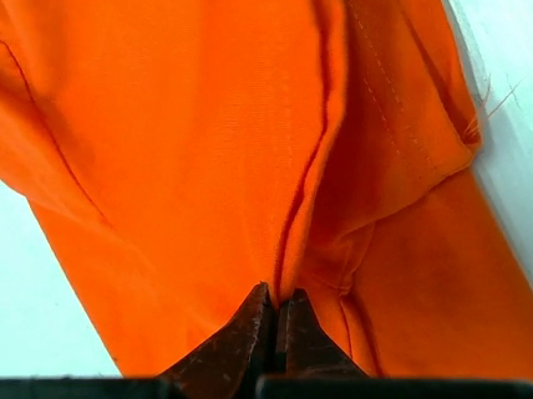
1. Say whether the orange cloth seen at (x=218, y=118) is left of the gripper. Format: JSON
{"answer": true}
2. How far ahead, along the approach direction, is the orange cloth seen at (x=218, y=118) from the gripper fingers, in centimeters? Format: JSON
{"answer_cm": 7.0}
